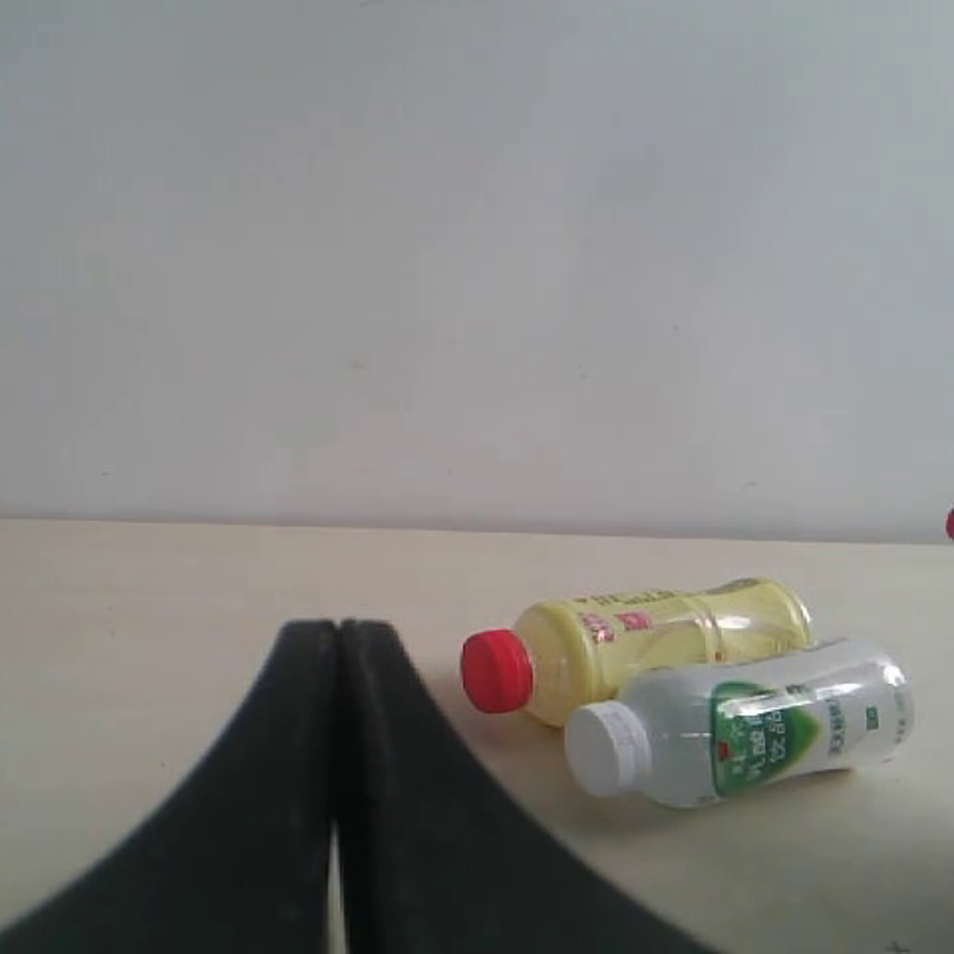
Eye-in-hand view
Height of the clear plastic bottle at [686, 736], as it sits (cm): 6.3
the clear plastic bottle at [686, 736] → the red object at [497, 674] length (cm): 9.3
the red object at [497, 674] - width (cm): 3.8
